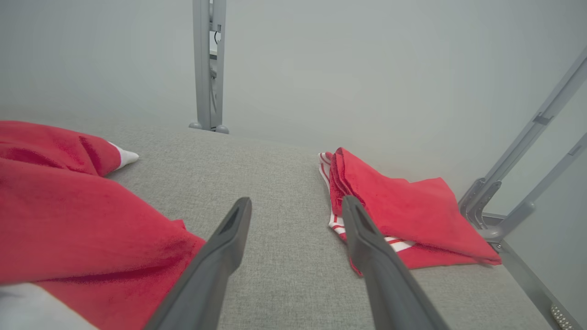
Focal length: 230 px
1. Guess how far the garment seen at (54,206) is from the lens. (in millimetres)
136 millimetres
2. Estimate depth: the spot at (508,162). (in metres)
0.761 metres
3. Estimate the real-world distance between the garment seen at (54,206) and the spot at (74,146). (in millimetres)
91 millimetres
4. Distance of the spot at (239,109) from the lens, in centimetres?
67.1 centimetres
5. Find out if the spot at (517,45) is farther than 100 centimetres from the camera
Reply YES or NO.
NO
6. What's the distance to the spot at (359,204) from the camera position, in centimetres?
9.4 centimetres
